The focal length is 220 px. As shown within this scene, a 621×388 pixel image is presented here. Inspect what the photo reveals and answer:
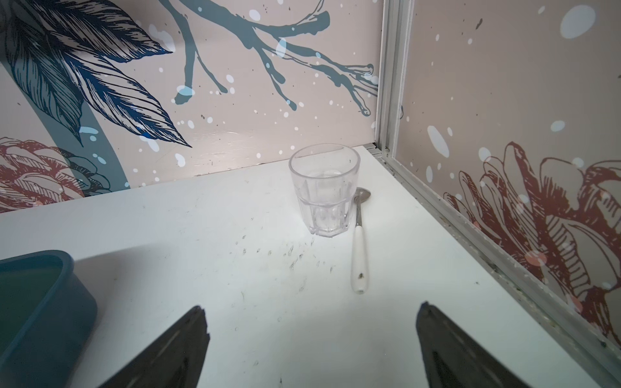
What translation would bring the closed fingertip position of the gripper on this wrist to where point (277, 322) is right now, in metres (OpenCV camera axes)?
(-0.032, 0.062, 0.108)

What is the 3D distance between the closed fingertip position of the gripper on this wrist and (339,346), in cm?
11.6

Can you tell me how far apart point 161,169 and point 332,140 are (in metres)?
0.395

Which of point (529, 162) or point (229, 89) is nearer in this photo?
point (529, 162)

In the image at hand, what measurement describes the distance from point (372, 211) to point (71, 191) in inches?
23.83

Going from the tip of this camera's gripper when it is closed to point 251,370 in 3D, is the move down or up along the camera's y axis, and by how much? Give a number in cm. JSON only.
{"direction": "down", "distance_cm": 8.2}

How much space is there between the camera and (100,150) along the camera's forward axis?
17.45 inches

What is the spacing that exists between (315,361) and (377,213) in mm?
191

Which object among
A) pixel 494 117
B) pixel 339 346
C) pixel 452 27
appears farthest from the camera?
pixel 452 27

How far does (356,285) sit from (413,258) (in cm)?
7.7

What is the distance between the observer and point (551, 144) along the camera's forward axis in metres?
0.236

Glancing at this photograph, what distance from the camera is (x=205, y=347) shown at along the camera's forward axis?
0.312 ft

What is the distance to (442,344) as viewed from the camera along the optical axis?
7.3 centimetres

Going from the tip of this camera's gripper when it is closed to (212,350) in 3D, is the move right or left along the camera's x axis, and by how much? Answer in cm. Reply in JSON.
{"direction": "left", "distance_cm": 8.6}

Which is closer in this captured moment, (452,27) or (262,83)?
(452,27)

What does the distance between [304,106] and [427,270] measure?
1.290 ft

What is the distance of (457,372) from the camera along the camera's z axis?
67mm

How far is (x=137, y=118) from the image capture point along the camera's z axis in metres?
0.432

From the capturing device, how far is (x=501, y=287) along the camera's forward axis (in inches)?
8.48

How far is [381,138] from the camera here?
53.2 centimetres

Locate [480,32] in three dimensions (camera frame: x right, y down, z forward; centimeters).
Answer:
(21.6, -19.0, 27.6)

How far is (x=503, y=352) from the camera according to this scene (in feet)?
0.564

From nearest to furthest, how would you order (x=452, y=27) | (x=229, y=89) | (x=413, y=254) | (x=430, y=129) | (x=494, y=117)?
(x=413, y=254), (x=494, y=117), (x=452, y=27), (x=430, y=129), (x=229, y=89)

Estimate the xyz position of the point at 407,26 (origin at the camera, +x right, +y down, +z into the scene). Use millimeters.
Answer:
(174, -281, 394)

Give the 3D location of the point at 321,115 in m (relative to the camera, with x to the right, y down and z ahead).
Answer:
(0.027, -0.168, 0.512)

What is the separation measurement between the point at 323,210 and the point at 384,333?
125 mm

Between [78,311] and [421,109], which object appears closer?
[78,311]
